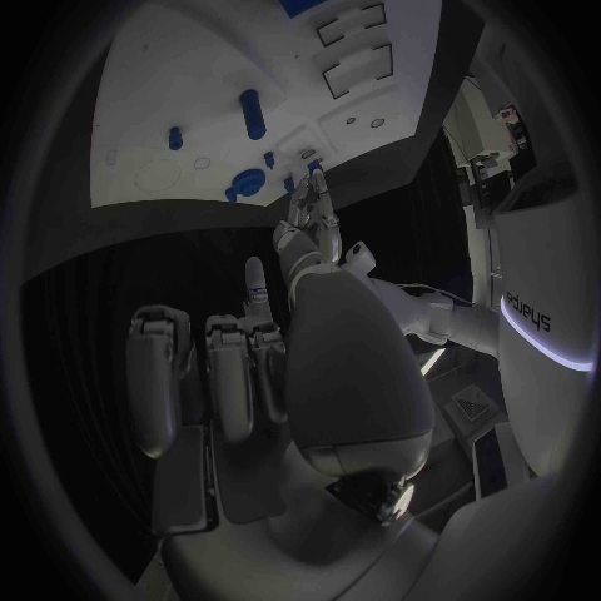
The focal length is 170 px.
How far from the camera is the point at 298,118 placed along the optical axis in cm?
16.6

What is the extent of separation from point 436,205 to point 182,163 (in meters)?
1.560

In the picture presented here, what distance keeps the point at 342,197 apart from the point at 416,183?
1.025 m

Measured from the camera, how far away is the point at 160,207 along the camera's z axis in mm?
219

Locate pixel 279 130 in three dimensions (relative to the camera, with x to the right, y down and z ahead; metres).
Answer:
(-0.022, -0.179, 0.180)

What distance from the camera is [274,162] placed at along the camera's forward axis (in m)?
0.247

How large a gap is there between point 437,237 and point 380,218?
49.2 cm

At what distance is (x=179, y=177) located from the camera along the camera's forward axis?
178 millimetres

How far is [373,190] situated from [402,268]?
0.843 m

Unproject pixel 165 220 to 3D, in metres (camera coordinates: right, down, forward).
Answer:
(-0.268, -0.129, 0.268)

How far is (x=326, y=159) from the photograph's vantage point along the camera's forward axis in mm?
275

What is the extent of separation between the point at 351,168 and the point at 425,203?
117.3 centimetres

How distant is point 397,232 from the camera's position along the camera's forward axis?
3.868 ft

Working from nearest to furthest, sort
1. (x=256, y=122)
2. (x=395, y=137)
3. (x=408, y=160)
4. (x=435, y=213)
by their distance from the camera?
(x=256, y=122), (x=395, y=137), (x=408, y=160), (x=435, y=213)

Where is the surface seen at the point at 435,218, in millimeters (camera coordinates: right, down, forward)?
(1089, -512, 998)

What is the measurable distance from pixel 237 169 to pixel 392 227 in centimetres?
133.9

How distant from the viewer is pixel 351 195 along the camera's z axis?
576 mm

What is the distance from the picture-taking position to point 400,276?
3.976 feet

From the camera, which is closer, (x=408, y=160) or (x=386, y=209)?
(x=408, y=160)

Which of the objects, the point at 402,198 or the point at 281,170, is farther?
the point at 402,198

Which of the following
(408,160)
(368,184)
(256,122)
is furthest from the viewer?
(368,184)

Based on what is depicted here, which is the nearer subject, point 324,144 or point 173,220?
point 324,144

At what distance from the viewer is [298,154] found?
0.236 m
